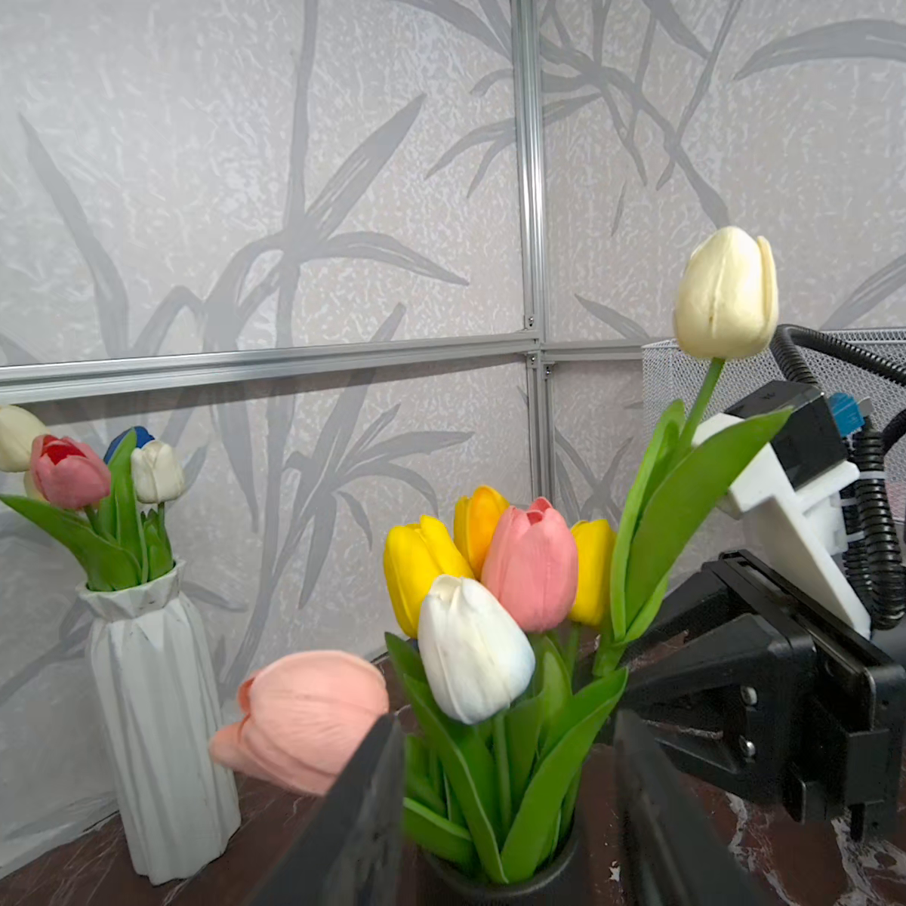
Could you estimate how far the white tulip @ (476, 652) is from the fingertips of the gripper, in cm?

6.5

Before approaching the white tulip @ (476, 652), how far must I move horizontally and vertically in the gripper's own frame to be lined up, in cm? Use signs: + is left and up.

[0.8, -3.6]

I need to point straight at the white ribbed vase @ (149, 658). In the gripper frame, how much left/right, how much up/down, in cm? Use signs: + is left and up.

[26.8, -21.6]

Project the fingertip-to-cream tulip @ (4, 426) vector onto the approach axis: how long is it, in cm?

23.1

